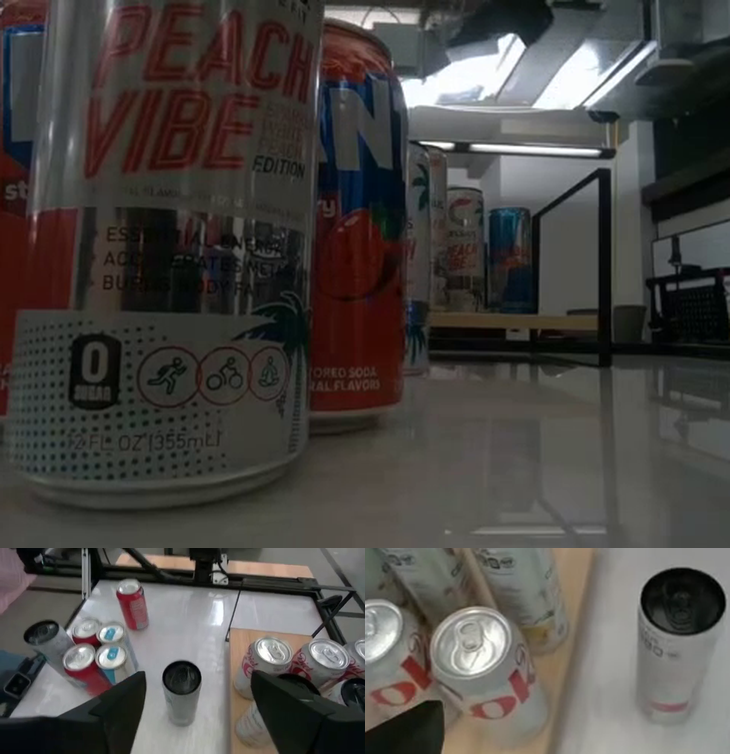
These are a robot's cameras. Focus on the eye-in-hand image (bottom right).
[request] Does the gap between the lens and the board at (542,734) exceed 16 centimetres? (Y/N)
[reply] Y
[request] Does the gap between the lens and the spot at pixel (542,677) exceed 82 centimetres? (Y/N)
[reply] N
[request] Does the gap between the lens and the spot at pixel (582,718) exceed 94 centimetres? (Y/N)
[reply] N
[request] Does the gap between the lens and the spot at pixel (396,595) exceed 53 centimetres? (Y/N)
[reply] N
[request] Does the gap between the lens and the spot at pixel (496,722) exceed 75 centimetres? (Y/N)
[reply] N
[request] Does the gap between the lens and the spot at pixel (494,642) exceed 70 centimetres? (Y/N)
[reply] N
